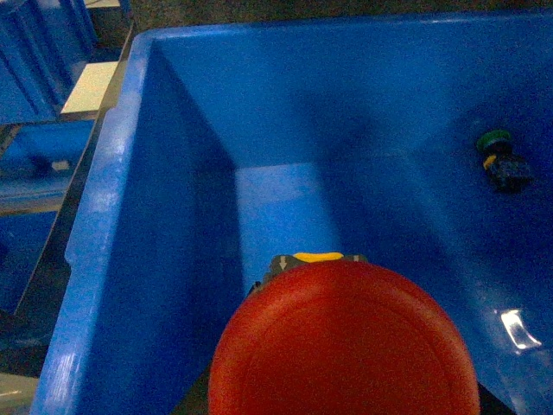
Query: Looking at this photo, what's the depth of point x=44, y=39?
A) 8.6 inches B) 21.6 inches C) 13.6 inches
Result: B)
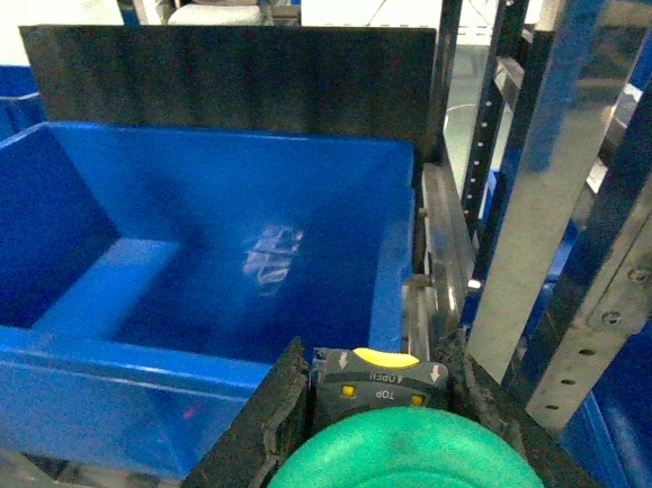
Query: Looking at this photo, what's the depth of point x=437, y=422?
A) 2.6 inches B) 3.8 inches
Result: A)
